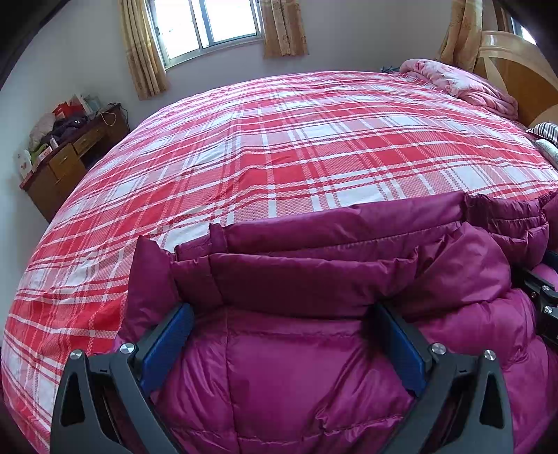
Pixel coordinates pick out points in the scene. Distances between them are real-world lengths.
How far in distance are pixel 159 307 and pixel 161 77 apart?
2.181 metres

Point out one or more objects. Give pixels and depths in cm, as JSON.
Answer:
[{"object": "red plaid bedspread", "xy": [279, 147], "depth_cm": 25.9}]

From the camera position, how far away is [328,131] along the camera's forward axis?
0.910 ft

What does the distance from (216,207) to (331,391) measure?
17.6cm

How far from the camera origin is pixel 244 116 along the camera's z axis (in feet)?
1.249

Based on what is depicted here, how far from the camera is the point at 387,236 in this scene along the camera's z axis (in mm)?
92

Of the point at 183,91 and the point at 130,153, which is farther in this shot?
the point at 183,91

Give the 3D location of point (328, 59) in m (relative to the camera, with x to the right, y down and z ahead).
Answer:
(0.427, -1.627, 1.376)

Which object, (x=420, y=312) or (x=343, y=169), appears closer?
(x=420, y=312)

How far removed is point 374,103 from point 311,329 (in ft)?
1.530

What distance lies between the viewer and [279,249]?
0.314ft

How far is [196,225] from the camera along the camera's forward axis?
0.186 metres

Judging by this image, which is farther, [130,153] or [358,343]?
[130,153]

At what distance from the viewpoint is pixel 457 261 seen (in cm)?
8.3

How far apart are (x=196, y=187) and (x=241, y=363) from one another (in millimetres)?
200

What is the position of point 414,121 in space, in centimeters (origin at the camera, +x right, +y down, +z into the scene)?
(24.1, -21.7, 28.6)

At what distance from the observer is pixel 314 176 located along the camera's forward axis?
20.6 centimetres

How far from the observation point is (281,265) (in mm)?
91
